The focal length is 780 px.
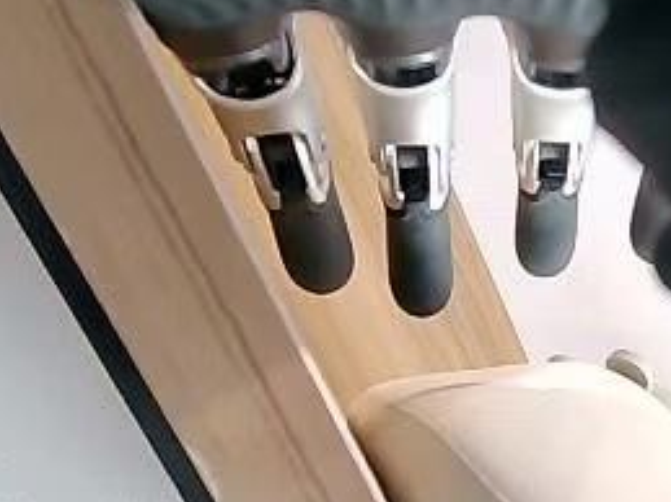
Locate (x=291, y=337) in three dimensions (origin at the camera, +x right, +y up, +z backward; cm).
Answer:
(-0.6, -1.3, -11.7)

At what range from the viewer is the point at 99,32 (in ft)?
0.371

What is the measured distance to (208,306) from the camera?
0.117 metres

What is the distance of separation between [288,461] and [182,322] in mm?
26

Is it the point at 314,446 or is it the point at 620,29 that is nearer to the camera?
the point at 620,29

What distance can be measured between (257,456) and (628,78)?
0.081 m

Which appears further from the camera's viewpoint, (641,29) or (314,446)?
(314,446)

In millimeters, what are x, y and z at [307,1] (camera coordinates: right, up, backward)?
(-2, 23, -82)

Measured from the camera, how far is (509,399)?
123mm

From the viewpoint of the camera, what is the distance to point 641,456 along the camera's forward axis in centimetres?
11.5

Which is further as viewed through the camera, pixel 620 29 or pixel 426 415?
pixel 426 415

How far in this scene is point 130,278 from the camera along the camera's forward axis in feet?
0.383

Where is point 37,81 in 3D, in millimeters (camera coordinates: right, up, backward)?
(-37, 20, -115)

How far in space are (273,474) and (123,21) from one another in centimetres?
6.4

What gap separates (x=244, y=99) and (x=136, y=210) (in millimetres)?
22

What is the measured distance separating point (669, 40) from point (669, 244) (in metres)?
0.015

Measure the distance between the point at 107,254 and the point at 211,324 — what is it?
16mm

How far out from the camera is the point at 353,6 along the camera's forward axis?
7.9 cm

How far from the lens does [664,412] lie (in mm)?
126

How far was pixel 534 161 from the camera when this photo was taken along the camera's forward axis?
0.157m

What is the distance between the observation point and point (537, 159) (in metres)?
0.157
